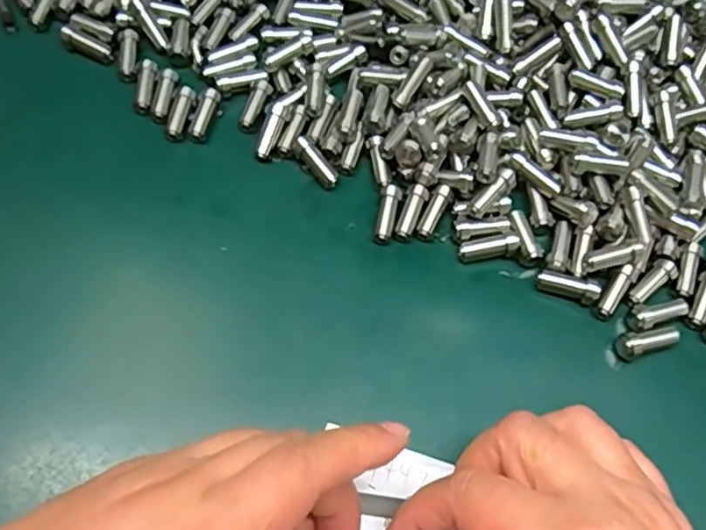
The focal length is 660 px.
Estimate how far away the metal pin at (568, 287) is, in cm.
29.3
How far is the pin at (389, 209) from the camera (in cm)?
30.5
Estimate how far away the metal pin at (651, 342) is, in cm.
28.4
